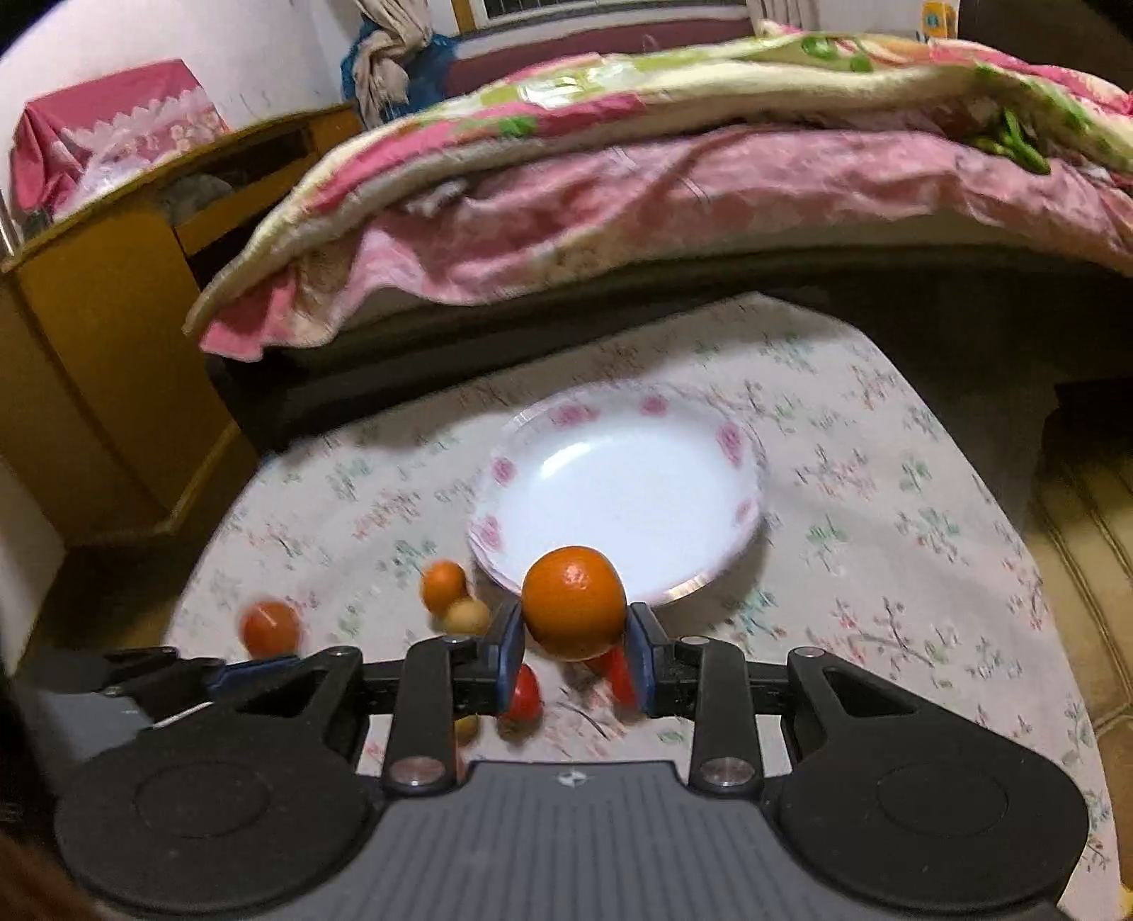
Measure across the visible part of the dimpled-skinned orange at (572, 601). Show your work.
Physical span ≈ 3.1 cm
Edges: (548, 552), (599, 654)
Apparent span = sqrt((599 - 548)^2 + (654 - 552)^2) = 114 px
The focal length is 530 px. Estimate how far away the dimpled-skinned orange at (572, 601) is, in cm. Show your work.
Depth = focal length * physical span / apparent span = 530 * 3.1 / 114 = 14.4 cm
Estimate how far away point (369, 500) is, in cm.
39.2
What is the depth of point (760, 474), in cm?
28.7
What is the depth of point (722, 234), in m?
0.370
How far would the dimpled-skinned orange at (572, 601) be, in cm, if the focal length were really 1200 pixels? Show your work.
Depth = focal length * physical span / apparent span = 1200 * 3.1 / 114 = 32.6 cm
